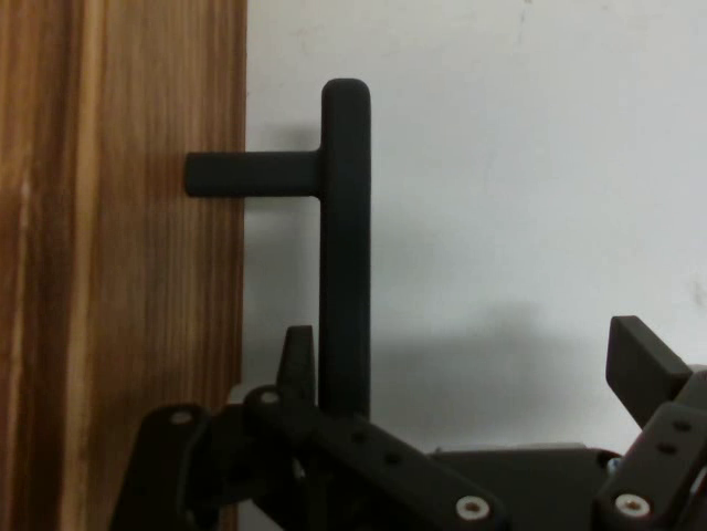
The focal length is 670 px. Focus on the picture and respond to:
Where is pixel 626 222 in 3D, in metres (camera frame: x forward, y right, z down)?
(0.237, 0.096, -0.015)

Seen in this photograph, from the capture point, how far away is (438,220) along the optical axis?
0.25m

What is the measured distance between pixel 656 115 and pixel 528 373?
103mm

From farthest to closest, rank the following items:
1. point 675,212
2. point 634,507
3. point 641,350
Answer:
point 675,212, point 641,350, point 634,507

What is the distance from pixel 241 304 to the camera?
0.810ft

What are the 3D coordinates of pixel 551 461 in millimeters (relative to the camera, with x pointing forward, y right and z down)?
(116, 34, 34)

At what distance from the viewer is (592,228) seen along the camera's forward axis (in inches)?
9.39

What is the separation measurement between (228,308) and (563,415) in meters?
0.12

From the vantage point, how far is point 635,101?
242 mm

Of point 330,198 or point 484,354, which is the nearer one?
point 330,198

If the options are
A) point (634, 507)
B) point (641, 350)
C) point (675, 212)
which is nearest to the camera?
point (634, 507)

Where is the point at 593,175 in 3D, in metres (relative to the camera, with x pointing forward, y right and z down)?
(0.241, 0.086, -0.032)

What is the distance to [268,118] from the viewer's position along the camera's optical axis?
258mm

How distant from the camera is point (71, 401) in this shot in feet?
0.40

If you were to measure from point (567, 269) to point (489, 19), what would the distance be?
0.10 metres

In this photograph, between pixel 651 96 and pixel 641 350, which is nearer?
pixel 641 350

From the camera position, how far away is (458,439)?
0.772ft

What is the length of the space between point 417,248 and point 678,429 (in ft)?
0.46

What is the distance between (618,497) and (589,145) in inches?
6.80

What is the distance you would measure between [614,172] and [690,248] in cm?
3.7

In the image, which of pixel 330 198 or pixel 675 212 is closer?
pixel 330 198

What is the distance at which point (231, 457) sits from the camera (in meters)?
0.13

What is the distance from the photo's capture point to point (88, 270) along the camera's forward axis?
0.411 feet
